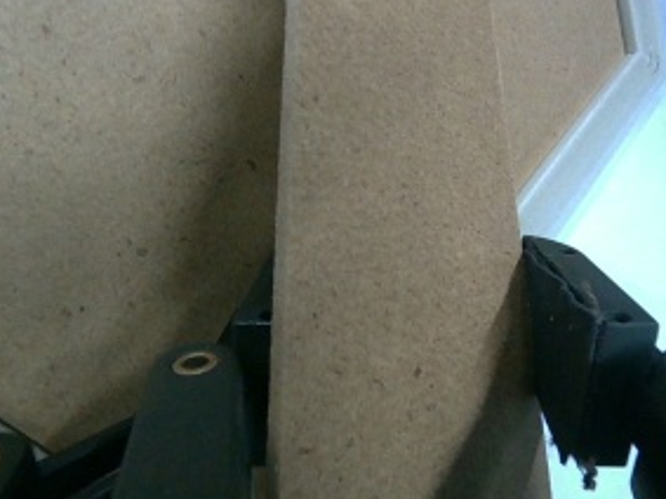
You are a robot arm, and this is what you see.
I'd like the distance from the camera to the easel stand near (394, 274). 7.8 cm
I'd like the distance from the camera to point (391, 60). 9.0 cm
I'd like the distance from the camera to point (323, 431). 6.8 cm
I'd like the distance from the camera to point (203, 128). 13.7 cm
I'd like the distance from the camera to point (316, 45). 8.6 cm
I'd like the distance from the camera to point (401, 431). 7.1 cm
